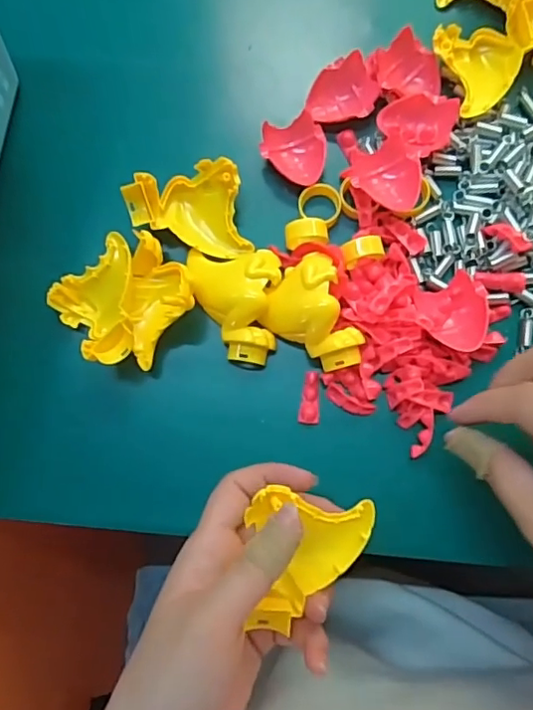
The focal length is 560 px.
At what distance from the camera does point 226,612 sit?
231 mm

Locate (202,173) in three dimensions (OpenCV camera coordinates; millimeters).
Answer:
(-39, -110, 343)

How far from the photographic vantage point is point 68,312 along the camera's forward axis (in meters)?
0.339

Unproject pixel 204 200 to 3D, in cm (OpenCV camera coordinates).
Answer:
(-3.8, -9.5, 34.7)

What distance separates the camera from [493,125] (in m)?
0.339

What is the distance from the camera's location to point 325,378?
322 millimetres

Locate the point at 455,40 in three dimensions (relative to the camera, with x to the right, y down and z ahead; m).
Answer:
(0.117, -0.194, 0.347)

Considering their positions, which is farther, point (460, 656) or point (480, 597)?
point (480, 597)

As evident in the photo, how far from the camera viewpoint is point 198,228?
1.142ft

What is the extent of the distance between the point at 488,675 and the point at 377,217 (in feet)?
0.975

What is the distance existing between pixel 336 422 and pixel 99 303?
160 mm

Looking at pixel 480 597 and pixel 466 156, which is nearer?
pixel 466 156

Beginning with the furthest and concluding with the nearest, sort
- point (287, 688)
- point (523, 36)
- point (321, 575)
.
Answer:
point (523, 36), point (287, 688), point (321, 575)

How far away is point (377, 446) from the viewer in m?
0.324

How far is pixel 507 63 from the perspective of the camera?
0.348 m

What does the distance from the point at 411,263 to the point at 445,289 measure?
1.02 inches

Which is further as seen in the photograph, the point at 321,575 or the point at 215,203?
the point at 215,203

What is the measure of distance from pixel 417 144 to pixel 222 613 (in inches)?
11.01

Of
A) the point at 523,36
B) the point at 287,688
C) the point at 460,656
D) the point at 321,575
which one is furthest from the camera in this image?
the point at 460,656

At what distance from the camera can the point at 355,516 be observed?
0.270m

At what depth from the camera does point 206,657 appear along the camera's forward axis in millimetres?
227

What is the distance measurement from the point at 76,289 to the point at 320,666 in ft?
0.791

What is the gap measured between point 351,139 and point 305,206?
5.1cm
